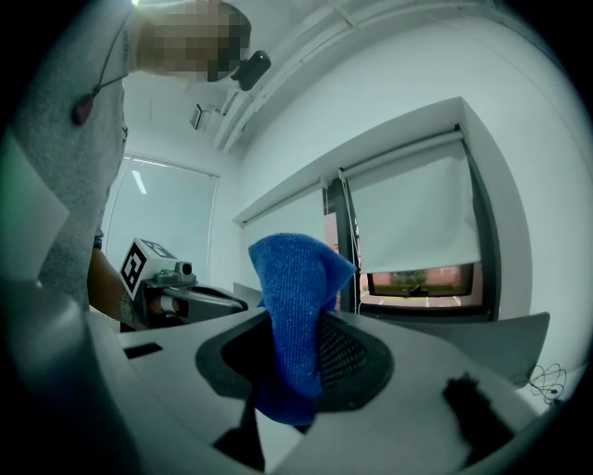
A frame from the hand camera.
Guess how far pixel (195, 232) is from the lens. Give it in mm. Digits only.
1386
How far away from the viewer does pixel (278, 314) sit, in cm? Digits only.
9.0
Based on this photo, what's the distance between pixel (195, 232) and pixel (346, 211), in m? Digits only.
1.576
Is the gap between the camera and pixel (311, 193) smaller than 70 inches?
yes
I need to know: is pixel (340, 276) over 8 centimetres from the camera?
yes
